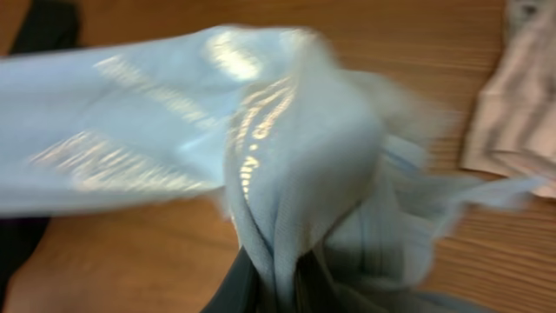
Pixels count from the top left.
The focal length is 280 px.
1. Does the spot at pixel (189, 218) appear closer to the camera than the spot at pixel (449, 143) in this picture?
No
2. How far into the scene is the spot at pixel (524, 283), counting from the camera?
0.312 metres
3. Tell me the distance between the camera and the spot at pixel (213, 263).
0.419 metres
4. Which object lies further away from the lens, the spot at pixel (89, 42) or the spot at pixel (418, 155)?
The spot at pixel (89, 42)
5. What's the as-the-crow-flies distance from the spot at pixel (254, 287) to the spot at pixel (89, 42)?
0.644 metres
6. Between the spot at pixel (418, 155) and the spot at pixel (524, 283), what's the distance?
0.178 metres
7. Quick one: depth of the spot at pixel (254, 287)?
0.068 metres
